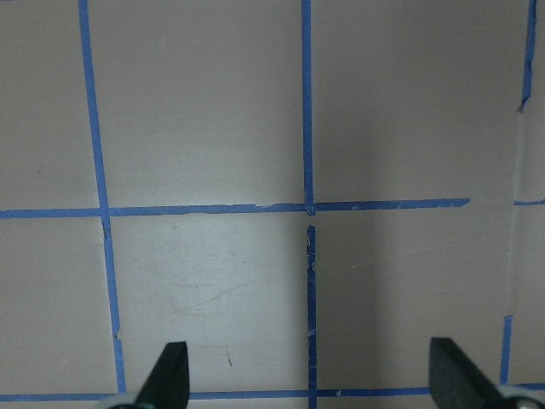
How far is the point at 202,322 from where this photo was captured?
19.09 inches

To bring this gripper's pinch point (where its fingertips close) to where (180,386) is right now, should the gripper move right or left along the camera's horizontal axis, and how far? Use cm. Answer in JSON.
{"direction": "left", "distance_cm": 4.5}

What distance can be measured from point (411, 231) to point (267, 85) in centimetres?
23.6

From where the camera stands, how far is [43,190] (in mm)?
457

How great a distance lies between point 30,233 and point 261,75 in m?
0.328

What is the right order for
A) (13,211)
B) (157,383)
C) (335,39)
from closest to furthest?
(157,383) < (335,39) < (13,211)

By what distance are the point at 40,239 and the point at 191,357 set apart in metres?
0.231

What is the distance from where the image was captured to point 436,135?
0.447m

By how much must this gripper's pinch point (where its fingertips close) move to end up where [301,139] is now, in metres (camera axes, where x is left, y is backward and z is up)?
(-0.017, -0.287, 0.133)

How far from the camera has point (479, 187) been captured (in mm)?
456

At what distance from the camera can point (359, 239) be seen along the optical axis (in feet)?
1.532

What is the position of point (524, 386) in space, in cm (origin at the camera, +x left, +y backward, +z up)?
(-31.7, -49.9, -22.9)

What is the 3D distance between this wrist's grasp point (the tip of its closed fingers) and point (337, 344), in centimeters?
35.5

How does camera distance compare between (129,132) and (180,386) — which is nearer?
(180,386)

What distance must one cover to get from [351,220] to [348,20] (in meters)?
0.221

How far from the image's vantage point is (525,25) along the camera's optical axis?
426 mm

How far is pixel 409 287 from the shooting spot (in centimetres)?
47.7

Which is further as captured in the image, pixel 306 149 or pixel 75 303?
pixel 75 303

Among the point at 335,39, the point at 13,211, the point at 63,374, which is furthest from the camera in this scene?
the point at 63,374

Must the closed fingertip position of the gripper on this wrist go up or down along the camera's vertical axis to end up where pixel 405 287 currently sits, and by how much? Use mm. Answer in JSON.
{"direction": "down", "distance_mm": 41}

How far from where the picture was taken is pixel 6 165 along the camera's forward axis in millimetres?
453

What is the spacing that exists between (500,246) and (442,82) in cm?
20.5

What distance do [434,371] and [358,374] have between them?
0.390 metres

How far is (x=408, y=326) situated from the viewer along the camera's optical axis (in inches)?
19.11

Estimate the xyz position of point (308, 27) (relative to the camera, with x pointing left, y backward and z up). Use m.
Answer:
(-0.037, -0.427, 0.193)

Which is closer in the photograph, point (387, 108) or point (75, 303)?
point (387, 108)

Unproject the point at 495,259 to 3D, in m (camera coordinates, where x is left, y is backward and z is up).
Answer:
(-0.263, -0.471, -0.064)
